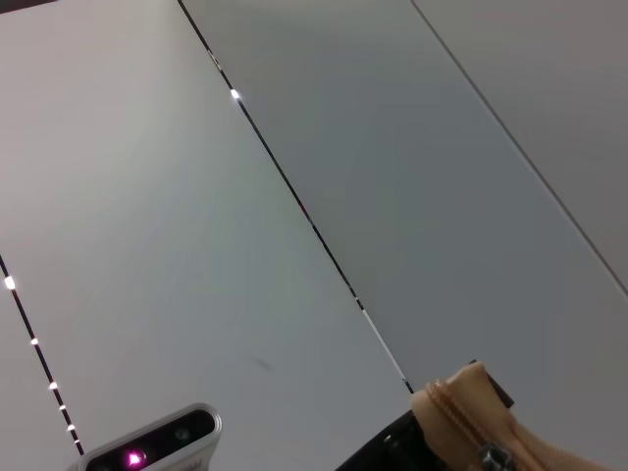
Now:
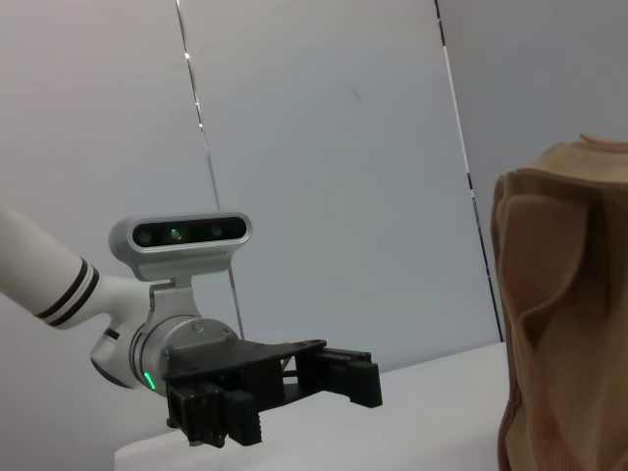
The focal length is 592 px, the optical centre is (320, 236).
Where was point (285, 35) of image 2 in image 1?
[163, 328]
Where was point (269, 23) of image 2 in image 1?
[142, 321]
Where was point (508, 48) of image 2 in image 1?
[401, 271]
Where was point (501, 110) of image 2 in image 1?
[421, 333]
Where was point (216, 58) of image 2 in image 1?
[87, 383]
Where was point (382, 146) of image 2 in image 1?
[308, 410]
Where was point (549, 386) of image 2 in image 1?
out of view
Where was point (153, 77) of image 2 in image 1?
[16, 433]
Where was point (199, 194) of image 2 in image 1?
out of view
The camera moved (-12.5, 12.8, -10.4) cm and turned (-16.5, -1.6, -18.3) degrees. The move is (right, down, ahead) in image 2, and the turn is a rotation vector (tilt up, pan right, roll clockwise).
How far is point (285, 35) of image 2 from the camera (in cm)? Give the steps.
Same point in image 1: (163, 328)
Lens distortion: small
With the camera's turn undone = (163, 328) rotated by (16.5, 1.6, 18.3) degrees = (185, 107)
Shift in x = 185 − 285 = -100 px
Pixels from centre = 185 − 320 = -135 px
Depth = (focal length × move right − pixels from centre × move ahead) ÷ shift = (592 × (-12.5) − (-135) × (-10.4)) ÷ (-100) = (-7400 − 1404) ÷ (-100) = -8804 ÷ (-100) = 88.0 cm
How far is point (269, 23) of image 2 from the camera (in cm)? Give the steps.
Same point in image 1: (142, 321)
Lens distortion: small
With the camera's turn undone = (142, 321) rotated by (16.5, 1.6, 18.3) degrees = (167, 94)
Shift in x = 167 − 269 = -102 px
Pixels from centre = 167 − 320 = -153 px
Depth = (focal length × move right − pixels from centre × move ahead) ÷ shift = (592 × (-12.5) − (-153) × (-10.4)) ÷ (-102) = (-7400 − 1591.2) ÷ (-102) = -8991.2 ÷ (-102) = 88.1 cm
